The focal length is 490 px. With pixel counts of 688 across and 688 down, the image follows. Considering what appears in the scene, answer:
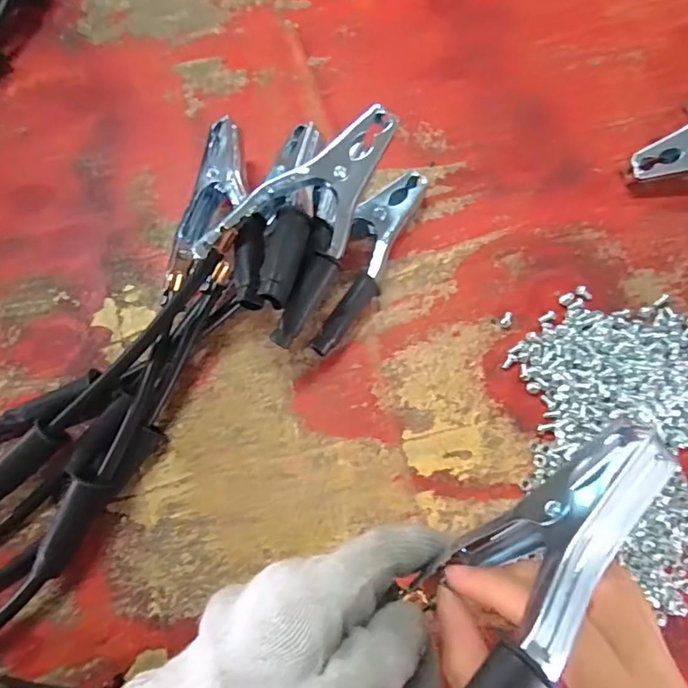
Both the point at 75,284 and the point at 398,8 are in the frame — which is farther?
the point at 398,8

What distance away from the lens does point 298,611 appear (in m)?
0.185

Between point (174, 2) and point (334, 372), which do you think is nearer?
point (334, 372)

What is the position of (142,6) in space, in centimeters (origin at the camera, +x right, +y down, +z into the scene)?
(-17.0, -28.6, 41.1)

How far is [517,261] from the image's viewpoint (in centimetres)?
35.5

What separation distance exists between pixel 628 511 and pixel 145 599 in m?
0.271

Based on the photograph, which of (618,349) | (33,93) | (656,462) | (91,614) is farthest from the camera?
(33,93)

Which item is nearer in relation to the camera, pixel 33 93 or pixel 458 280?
pixel 458 280

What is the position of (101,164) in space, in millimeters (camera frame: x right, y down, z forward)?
(-186, -138, 372)

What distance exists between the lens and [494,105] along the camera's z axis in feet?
1.273

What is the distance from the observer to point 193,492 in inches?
12.31

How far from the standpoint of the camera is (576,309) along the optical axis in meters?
0.342

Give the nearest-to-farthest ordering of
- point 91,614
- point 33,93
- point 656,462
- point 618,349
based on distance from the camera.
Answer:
point 656,462 < point 91,614 < point 618,349 < point 33,93

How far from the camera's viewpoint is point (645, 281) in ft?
1.159

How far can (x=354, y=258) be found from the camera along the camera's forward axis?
35.1cm

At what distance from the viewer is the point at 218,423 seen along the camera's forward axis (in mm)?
322

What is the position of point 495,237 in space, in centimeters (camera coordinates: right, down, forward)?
(11.2, -7.8, 36.0)

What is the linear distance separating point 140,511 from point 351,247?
0.226 m

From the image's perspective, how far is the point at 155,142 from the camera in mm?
375

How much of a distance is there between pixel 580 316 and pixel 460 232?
103mm

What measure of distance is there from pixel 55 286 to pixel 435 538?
305mm

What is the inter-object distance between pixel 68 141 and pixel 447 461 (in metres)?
0.368

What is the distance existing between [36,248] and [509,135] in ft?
1.199
